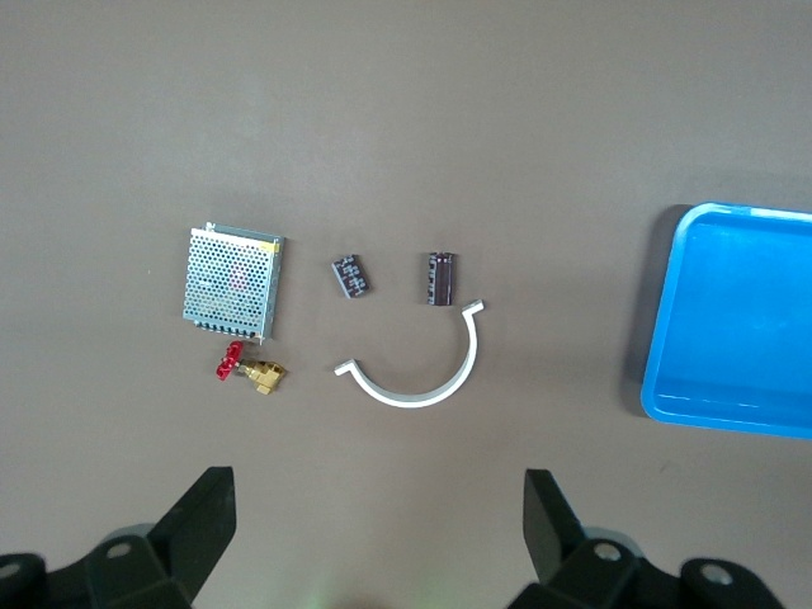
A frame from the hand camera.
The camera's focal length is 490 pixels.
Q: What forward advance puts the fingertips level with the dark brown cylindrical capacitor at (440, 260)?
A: 42.0 cm forward.
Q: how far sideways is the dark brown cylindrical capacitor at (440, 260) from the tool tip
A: Something like 4.6 cm right.
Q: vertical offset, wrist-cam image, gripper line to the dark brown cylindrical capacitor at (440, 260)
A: About 8.3 cm up.
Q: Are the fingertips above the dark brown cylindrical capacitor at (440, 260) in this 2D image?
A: No.
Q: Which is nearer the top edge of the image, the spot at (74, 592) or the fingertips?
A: The fingertips are nearer the top of the image than the spot at (74, 592).
